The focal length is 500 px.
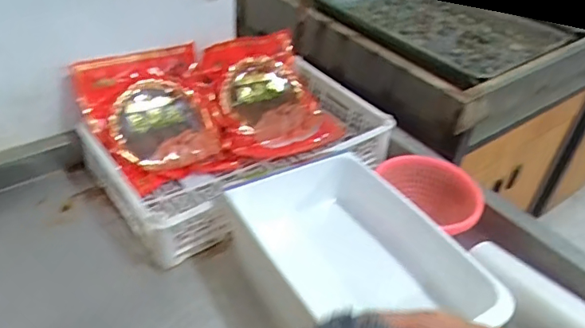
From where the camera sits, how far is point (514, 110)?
115.7 cm

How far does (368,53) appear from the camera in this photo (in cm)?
107.1

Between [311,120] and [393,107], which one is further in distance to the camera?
[393,107]

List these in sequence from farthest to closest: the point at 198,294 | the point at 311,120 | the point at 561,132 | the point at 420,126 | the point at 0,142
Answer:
the point at 561,132
the point at 420,126
the point at 311,120
the point at 0,142
the point at 198,294

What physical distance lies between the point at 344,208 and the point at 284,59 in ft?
1.278

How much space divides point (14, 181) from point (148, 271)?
1.019 feet

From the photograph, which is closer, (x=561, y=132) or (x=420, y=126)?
(x=420, y=126)

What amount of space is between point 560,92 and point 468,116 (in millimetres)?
522

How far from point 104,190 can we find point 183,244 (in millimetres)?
181

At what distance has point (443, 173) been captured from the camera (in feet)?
2.594

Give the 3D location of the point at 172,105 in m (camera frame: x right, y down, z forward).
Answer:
(-0.205, -0.100, 0.861)

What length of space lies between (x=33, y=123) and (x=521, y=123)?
1094 mm

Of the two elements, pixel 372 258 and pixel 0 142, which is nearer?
pixel 372 258

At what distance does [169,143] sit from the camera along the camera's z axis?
0.835 metres

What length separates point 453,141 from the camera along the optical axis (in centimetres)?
107.2

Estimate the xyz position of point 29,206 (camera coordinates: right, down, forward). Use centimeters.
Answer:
(-40.5, 6.6, 77.8)

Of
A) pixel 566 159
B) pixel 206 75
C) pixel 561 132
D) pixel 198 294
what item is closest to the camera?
pixel 198 294

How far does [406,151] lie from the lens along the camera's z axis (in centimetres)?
87.3

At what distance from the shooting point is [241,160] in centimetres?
87.6

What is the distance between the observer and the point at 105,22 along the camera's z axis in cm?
94.4

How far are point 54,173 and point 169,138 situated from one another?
214 millimetres

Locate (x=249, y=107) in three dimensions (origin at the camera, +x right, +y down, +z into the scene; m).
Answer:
(-0.077, -0.101, 0.906)

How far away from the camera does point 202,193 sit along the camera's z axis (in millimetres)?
803
